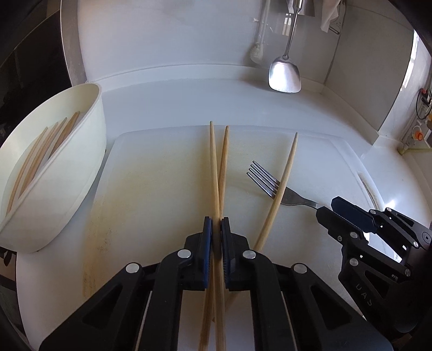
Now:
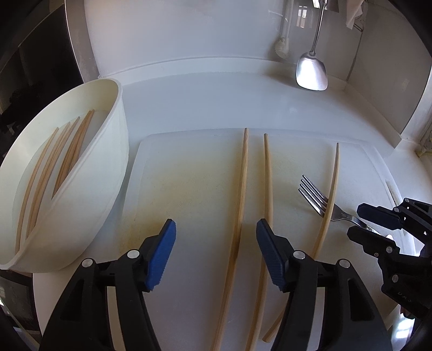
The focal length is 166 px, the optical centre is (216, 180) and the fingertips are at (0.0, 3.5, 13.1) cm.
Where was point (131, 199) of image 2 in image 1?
[101, 186]
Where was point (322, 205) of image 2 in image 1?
[273, 188]
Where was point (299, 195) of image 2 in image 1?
[250, 179]
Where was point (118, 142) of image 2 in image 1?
[94, 137]
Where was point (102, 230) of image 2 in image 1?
[77, 213]
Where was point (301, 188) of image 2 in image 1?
[251, 172]
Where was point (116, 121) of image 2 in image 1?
[94, 119]
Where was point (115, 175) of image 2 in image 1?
[89, 165]
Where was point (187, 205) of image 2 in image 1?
[146, 191]
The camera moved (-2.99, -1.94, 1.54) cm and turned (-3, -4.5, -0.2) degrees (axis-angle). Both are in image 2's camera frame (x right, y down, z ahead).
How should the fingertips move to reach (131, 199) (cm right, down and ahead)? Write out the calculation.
Match in image 1: (101, 186)
Lens distortion: noticeable, but triangulation still works here
With the camera's turn undone = (101, 186) rotated by (3, 4.5, 0.2) degrees = (119, 177)
Parallax in y = 177 − 199 = -22 px
Pixels from centre = 177 − 180 = -3 px
Depth = (focal length × move down − pixels from centre × move ahead) / parallax = (166 × (-1.94) − (-3) × 1.54) / (-22) = (-322.04 − (-4.62)) / (-22) = -317.42 / (-22) = 14.4 cm
Right of the camera ≈ -8.1 cm
Down from the camera ≈ 1.8 cm
From the fingertips = (right, down, depth) − fingertips = (-8.1, 1.8, 14.4) − (0.0, 3.5, 13.1) = (-8.1, -1.7, 1.3) cm
Would the fingertips close on that exact spot? no
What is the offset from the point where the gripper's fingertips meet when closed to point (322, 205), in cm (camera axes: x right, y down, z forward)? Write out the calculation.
Match in image 1: (273, 188)
Lens distortion: too large to triangulate
Depth ≈ 13.5 cm
Right of the camera ≈ 10.2 cm
Down from the camera ≈ 2.4 cm
From the fingertips = (right, down, depth) − fingertips = (10.2, 2.4, 13.5) − (0.0, 3.5, 13.1) = (10.2, -1.1, 0.4) cm
Would the fingertips close on that exact spot? no
